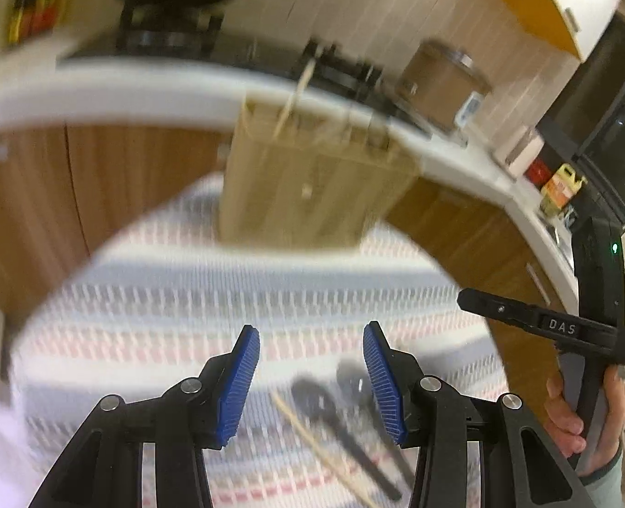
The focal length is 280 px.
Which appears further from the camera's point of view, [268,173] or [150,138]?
[150,138]

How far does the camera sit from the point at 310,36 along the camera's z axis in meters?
0.72

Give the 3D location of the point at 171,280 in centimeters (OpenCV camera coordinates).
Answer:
(-13.6, 2.5, 24.8)

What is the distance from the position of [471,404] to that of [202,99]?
1.187 ft

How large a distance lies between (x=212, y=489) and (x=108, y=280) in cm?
20.6

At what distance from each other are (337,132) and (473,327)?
34.9 cm

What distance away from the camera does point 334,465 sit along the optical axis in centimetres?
19.8

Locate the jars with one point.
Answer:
(562, 186)

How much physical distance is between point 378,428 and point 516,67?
58.47 inches

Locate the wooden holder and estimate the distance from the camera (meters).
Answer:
(308, 186), 0.248 meters

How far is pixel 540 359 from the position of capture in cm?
59.0

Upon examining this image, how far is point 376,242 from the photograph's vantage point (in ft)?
1.32

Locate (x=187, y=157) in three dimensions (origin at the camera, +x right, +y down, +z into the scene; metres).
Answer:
(-0.176, -0.138, 0.358)

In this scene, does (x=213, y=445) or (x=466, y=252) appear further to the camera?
(x=466, y=252)

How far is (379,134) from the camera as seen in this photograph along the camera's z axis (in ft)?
0.99

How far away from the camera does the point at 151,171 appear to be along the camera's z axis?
0.35 meters

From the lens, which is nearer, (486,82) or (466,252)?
(486,82)

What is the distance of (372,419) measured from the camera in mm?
239

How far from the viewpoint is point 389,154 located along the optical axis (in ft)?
1.01
